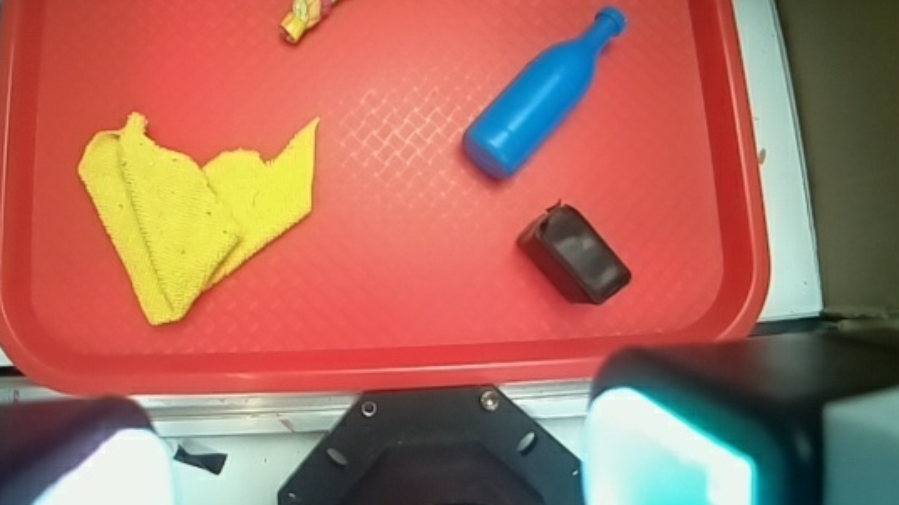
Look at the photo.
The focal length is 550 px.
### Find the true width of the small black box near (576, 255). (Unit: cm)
4.9 centimeters

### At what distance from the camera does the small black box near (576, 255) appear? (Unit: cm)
25.9 centimeters

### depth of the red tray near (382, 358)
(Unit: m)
0.278 meters

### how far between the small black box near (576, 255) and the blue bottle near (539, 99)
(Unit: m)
0.079 meters

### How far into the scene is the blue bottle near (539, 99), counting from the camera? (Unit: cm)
27.6 centimeters

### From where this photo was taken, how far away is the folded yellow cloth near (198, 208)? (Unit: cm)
28.4 centimeters

